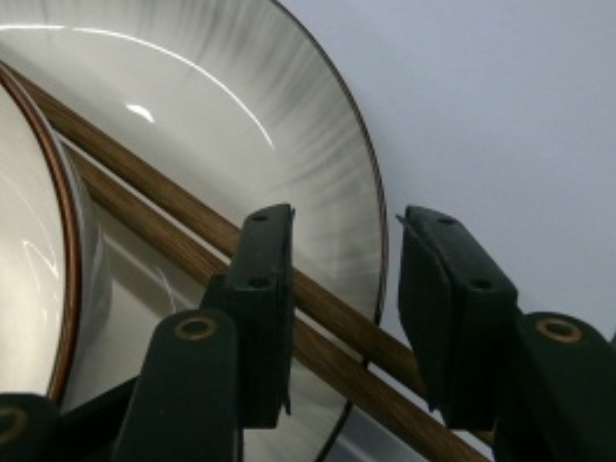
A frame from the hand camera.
**Question:** Need depth of the surface at (530, 184) from the camera. Give it in centimeters.
**Answer:** 16.5

**Question:** What's the camera's distance to the plate at (300, 134), in centimeters?
**Answer:** 14.0

**Question:** Need depth of the surface at (179, 249) from the camera. Give it in centimeters.
**Answer:** 10.9

**Question:** Which one is deeper in the image, the surface at (251, 221) or the surface at (73, 280)?
**Answer:** surface at (251, 221)

